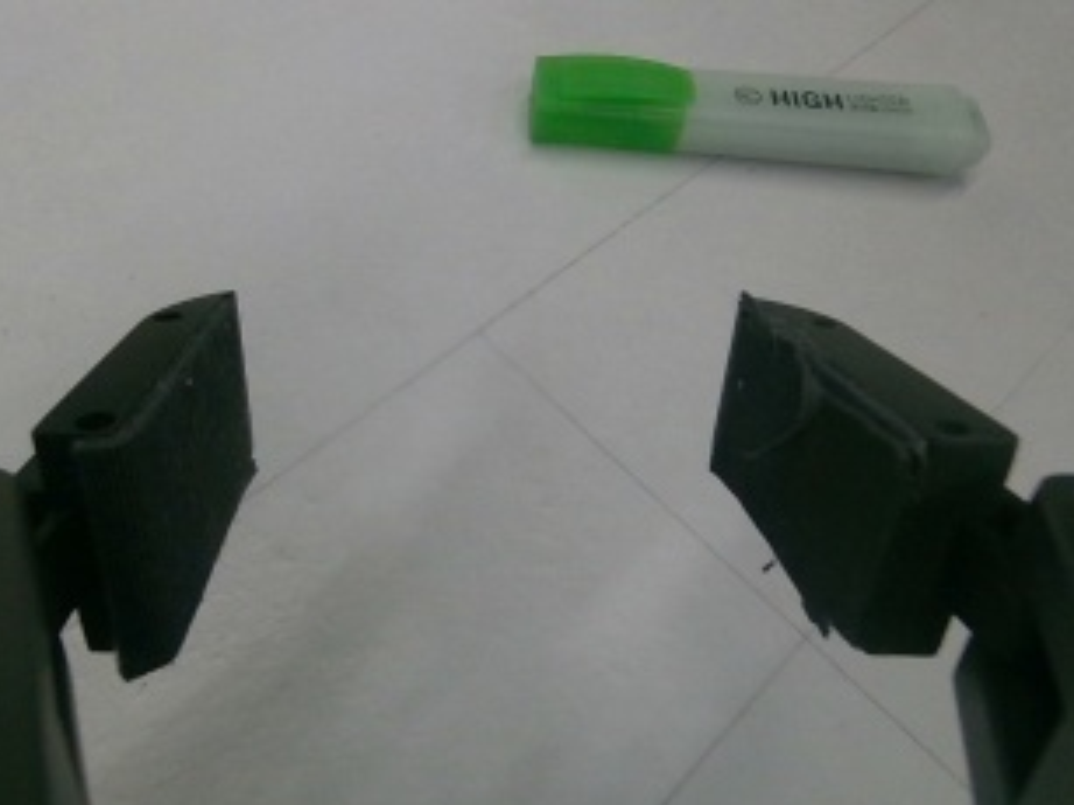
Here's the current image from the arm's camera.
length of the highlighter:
11.7 cm
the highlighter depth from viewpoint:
19.5 cm
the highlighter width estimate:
2.1 cm
